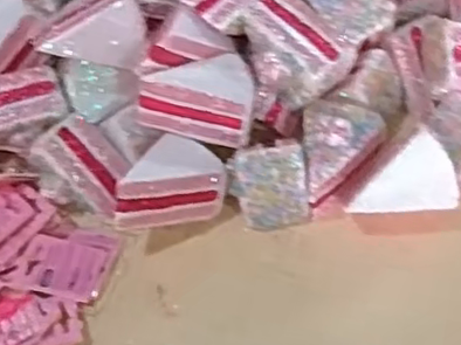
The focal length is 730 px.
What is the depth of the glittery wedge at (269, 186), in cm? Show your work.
Opposite edges: (268, 145), (268, 231)
Physical size: about 6.9 cm
Apparent size = 231 - 145 = 86 px
Depth = focal length * physical size / apparent size = 730 * 6.9 / 86 = 58.6 cm
